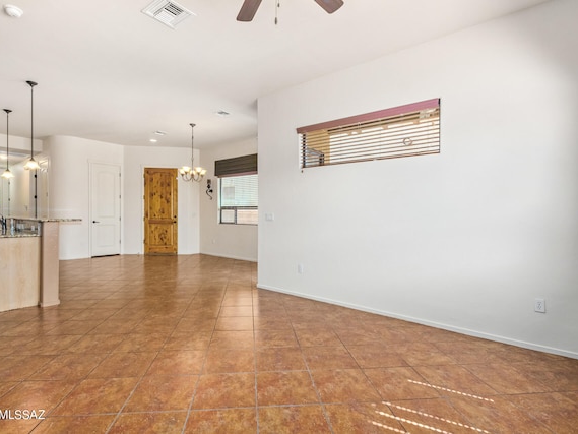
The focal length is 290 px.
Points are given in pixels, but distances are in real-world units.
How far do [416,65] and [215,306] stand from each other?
11.3 feet

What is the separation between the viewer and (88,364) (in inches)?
83.8

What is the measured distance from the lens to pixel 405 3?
2.41 m

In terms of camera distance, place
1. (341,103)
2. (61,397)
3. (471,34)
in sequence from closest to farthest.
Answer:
(61,397)
(471,34)
(341,103)

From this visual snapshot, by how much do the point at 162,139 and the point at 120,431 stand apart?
6380 mm

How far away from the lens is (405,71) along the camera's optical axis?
3.10 m

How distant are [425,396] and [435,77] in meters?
2.78

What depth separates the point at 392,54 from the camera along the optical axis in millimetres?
3158

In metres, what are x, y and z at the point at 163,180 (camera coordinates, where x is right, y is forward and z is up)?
(-3.29, 7.58, 0.95)

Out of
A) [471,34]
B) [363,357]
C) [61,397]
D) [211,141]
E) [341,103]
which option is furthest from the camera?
[211,141]

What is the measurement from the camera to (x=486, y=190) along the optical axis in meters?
2.66

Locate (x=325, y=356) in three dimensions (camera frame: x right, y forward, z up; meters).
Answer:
(0.28, 2.32, -1.10)

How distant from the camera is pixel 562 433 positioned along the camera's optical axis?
1548mm

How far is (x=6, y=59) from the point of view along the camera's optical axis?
10.3 ft

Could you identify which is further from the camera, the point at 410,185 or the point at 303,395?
the point at 410,185

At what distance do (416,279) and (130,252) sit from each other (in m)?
6.96

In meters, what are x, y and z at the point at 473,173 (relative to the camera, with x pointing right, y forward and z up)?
(1.68, 2.72, 0.40)

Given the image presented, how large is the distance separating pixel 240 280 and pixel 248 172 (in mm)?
2752

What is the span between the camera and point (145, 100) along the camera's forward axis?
4.37 meters

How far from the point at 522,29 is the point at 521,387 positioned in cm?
278

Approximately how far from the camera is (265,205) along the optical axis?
4236 mm

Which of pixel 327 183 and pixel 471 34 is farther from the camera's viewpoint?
pixel 327 183

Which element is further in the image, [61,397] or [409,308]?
[409,308]
